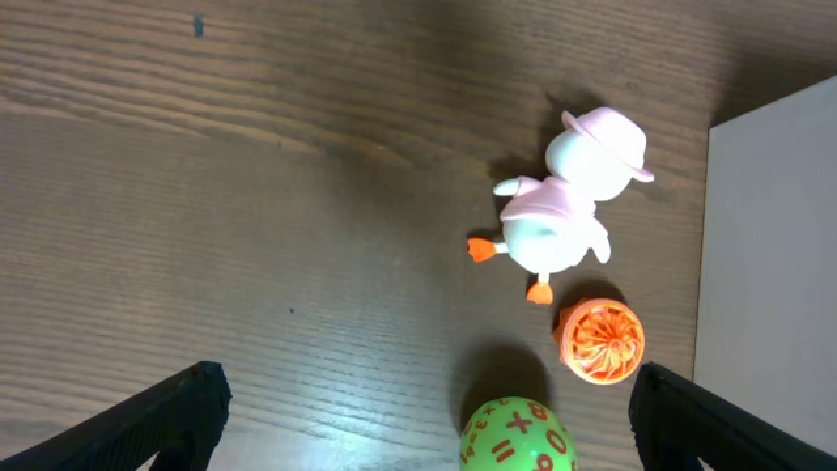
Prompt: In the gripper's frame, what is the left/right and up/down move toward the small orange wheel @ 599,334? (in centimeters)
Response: 10.9 centimeters to the right, 9.5 centimeters down

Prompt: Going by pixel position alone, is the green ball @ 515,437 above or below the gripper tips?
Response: below

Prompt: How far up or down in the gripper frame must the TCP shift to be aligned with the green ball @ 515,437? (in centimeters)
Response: 11.8 centimeters down

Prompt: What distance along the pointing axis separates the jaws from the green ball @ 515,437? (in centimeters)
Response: 8.1 centimeters

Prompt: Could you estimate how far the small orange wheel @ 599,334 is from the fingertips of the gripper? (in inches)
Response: 7.8 inches

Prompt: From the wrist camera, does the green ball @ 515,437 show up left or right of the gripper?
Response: right

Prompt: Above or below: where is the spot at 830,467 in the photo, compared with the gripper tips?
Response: below

